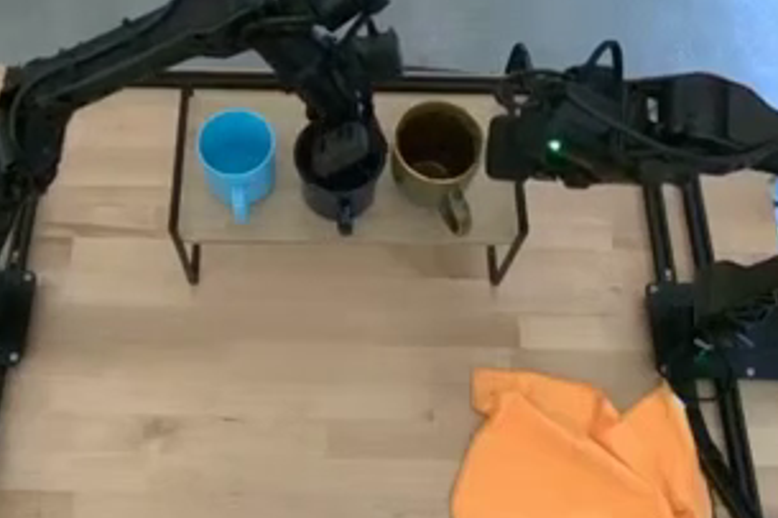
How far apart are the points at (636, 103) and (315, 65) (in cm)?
28.7
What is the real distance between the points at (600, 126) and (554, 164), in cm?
13.3
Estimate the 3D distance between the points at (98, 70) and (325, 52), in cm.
21.2
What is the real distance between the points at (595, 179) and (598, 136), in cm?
8.6
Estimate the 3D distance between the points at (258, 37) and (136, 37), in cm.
10.4
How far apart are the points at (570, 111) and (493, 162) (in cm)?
13.0
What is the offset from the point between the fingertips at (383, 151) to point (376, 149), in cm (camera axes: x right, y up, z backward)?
-0.9, 0.2, 1.3
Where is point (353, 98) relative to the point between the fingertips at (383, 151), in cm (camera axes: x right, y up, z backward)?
-3.6, 4.5, 8.9
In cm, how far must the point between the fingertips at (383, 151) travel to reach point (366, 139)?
11.0
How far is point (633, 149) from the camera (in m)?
0.660
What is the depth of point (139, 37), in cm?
69.2
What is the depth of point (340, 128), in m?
0.763
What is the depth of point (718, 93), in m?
0.634
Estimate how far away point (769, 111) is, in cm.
64.0
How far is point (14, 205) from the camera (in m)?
0.807
